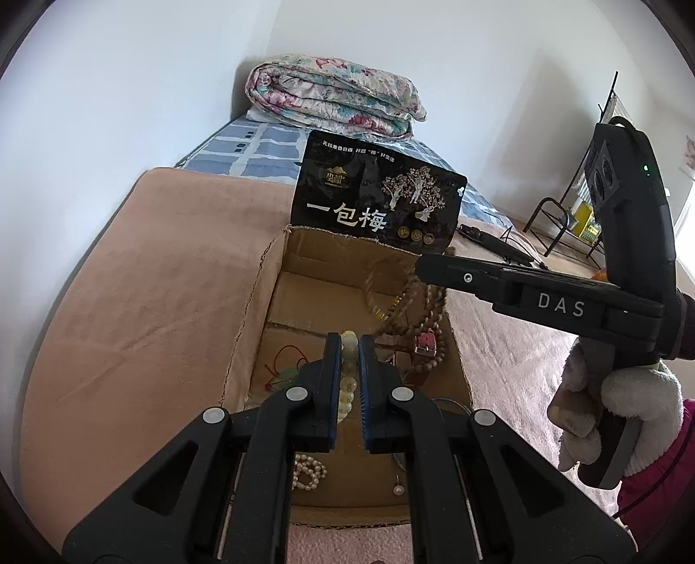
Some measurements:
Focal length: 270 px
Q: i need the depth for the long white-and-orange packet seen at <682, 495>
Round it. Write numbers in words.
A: Not in the image.
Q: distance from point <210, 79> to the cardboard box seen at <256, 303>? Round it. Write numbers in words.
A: Seventy centimetres.
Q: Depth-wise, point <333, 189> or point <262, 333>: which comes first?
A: Point <262, 333>.
